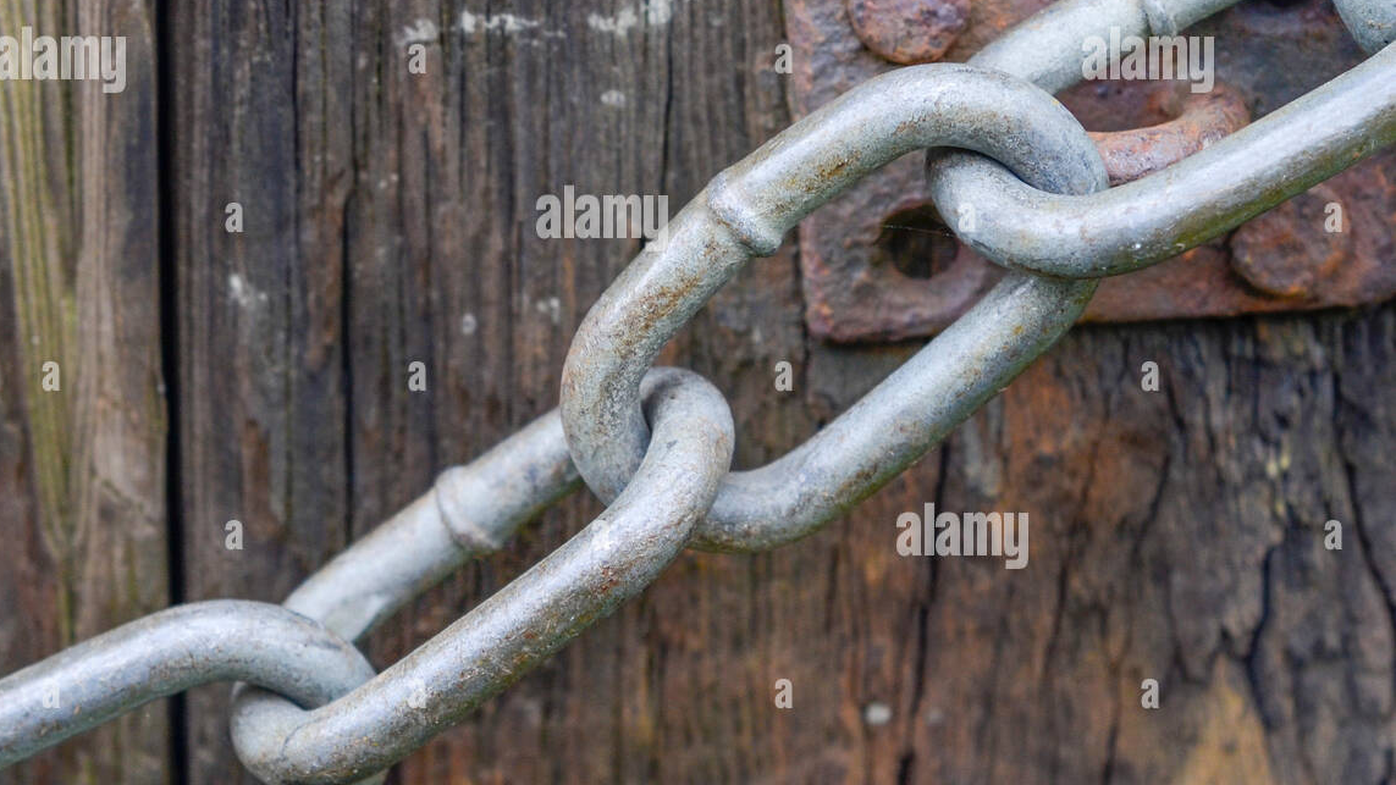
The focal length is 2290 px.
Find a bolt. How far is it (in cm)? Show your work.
Pixel: (1292, 245)
Edge pixels: (1242, 278), (1345, 210)
Span in pixels = √((1345 - 1242)² + (278 - 210)²) = 123 px
True span ≈ 1.9 cm
Depth = focal length × true span / span in pixels = 2290 × 1.9 / 123 = 35.4 cm
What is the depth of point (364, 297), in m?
0.364
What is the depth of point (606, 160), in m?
0.358
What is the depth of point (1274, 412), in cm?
36.7
